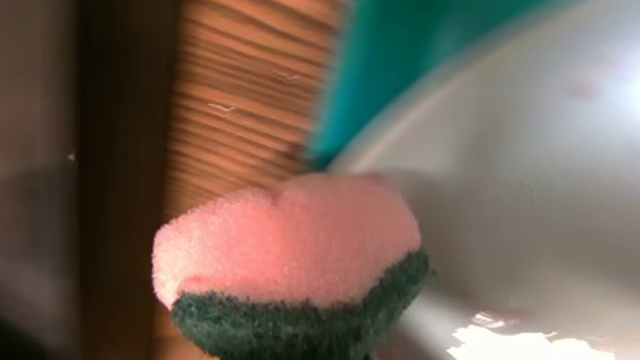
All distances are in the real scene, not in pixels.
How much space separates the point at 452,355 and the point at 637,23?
0.08 meters

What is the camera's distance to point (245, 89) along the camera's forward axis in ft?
0.39

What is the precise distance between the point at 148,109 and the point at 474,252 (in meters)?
0.10

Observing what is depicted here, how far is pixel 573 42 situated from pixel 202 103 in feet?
0.30

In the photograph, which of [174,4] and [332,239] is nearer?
[332,239]

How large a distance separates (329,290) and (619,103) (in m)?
0.06

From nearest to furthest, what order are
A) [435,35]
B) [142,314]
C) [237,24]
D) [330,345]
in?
[330,345] → [435,35] → [237,24] → [142,314]

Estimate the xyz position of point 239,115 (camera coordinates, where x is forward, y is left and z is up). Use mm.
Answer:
(122, 23, 18)

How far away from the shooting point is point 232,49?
0.385 ft

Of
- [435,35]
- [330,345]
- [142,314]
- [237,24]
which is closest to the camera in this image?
[330,345]

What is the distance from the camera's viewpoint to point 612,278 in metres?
0.09

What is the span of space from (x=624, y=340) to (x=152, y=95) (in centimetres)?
13.3

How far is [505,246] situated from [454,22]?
47 mm

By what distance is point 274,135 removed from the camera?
0.12 meters

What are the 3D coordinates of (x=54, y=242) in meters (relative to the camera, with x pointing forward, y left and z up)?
(0.173, 0.109, -0.025)

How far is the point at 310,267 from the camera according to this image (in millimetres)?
69

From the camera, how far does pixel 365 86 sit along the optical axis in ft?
0.33

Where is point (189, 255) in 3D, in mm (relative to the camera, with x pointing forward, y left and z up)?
(74, 22, -13)

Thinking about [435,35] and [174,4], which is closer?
[435,35]

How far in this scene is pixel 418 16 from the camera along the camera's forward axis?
0.297 feet

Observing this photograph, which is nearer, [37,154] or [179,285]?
[179,285]

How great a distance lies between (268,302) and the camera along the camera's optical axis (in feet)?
0.22

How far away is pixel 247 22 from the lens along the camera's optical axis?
4.46 inches
